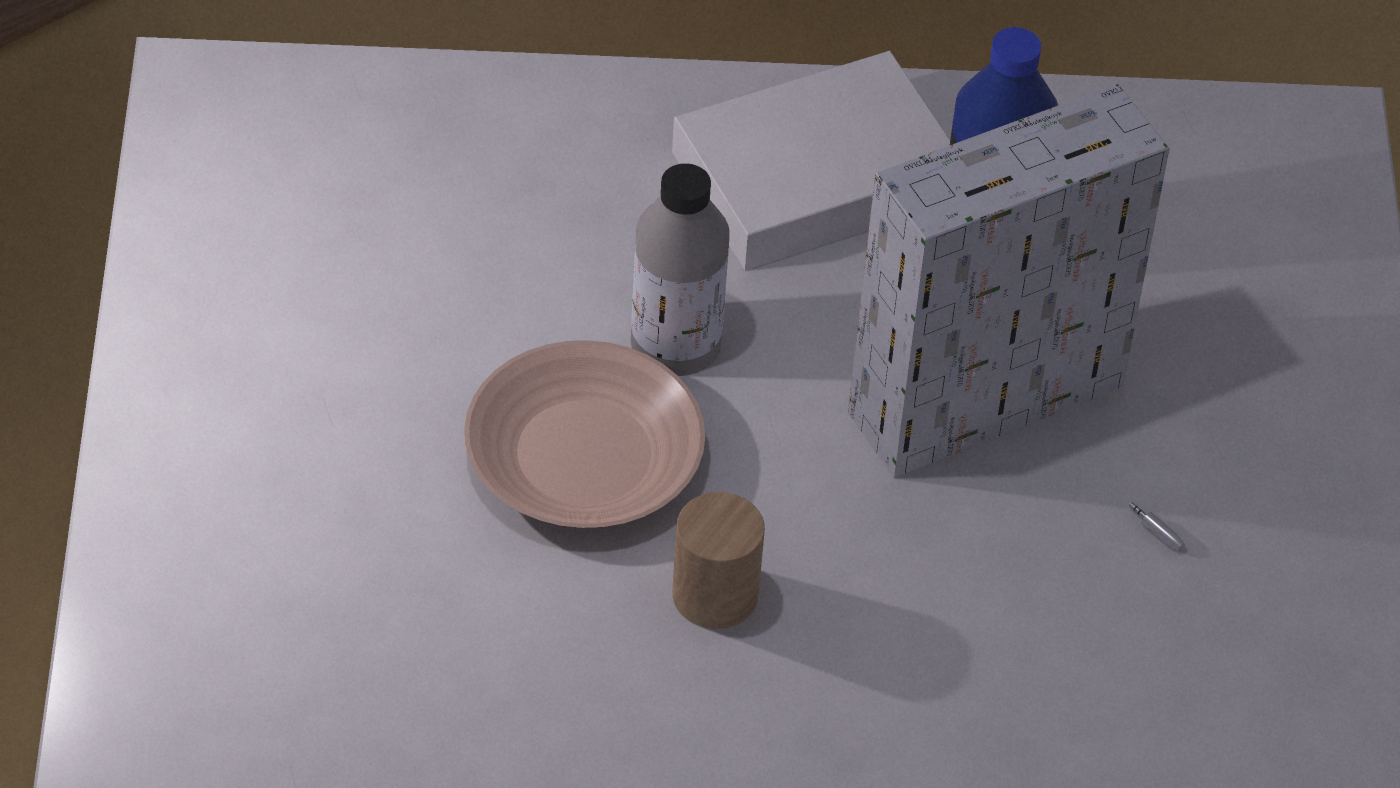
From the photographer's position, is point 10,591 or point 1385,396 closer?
point 1385,396

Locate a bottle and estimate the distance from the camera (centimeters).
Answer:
(680, 274), 251.8 centimeters

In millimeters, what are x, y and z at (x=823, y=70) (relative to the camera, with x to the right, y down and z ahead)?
(82, -216, 2766)

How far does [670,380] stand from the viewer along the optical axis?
2.562 metres

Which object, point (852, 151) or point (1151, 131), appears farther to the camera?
point (852, 151)

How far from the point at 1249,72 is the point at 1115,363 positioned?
49.07 inches

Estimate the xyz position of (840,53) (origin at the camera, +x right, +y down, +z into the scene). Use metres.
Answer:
(0.127, -0.309, 3.761)

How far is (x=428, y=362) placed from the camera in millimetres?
2590

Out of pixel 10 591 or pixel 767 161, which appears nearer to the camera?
pixel 767 161

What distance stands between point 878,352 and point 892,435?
57 mm

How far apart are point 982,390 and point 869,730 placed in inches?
9.17

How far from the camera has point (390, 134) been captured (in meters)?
2.712

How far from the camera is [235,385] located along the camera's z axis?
8.436ft

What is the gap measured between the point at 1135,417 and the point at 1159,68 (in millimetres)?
1228

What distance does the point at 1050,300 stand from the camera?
8.165 feet

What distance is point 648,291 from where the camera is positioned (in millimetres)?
2542

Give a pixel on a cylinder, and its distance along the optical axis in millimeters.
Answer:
[718, 560], 2418 millimeters

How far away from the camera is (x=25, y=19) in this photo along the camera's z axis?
373.2 cm

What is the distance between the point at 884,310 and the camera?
97.19 inches
